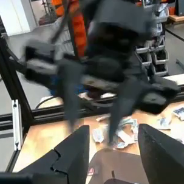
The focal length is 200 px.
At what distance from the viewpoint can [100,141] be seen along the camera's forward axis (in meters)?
0.530

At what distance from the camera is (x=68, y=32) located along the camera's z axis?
8.504 feet

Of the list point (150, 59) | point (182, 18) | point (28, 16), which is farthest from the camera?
point (28, 16)

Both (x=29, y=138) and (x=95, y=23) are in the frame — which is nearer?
(x=95, y=23)

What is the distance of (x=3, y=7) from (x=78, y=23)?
3.838 meters

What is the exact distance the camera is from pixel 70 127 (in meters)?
0.184

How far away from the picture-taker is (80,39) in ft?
8.422

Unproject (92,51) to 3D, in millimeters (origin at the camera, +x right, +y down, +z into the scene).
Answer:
(1, -46, 224)

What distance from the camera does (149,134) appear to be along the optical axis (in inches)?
3.54

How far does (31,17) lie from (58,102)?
17.822ft

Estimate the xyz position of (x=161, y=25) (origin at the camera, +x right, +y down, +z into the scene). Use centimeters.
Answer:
(75.6, -72.8, 216.3)

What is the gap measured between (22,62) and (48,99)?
0.565 meters

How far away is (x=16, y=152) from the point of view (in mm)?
559

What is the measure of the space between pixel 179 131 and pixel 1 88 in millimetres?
3039

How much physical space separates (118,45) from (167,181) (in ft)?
0.543

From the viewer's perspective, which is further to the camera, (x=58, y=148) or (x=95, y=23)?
(x=95, y=23)

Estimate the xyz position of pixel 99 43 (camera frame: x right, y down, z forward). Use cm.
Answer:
(0.9, -5.2, 21.8)

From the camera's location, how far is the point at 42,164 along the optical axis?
2.46 inches

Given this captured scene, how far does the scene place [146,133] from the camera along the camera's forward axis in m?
0.093

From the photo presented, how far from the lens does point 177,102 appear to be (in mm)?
628

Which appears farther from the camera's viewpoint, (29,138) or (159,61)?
(159,61)

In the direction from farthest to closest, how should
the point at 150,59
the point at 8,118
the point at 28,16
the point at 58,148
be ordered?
the point at 28,16 > the point at 150,59 > the point at 8,118 > the point at 58,148

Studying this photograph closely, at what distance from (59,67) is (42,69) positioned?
2.6cm
